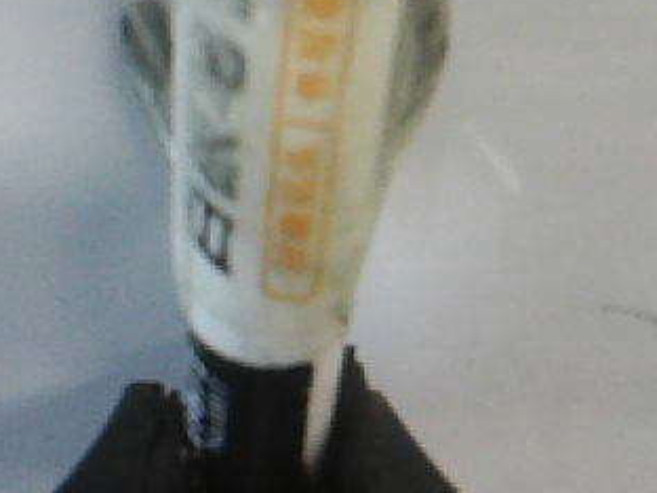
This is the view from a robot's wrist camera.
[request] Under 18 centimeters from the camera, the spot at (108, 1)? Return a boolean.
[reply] True
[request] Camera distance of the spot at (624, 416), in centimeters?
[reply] Roughly 13.5 centimeters from the viewpoint.
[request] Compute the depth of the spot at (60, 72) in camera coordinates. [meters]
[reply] Its depth is about 0.102 meters.
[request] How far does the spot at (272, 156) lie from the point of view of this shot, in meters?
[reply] About 0.079 meters.
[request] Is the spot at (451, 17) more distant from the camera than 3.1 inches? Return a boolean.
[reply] True
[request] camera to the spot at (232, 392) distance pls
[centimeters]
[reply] Depth: 9.5 centimeters.
